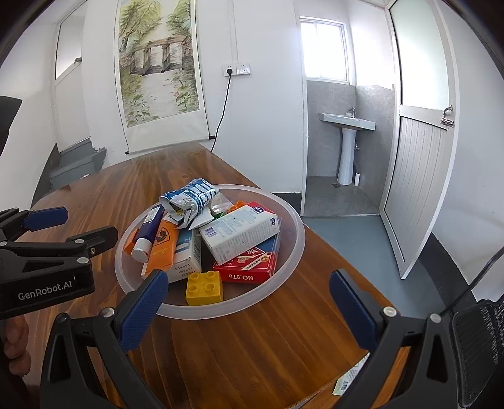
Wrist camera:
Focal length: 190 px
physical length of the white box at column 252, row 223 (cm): 7
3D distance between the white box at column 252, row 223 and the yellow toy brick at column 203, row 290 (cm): 8
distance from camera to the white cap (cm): 18
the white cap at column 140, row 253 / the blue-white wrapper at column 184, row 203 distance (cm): 7
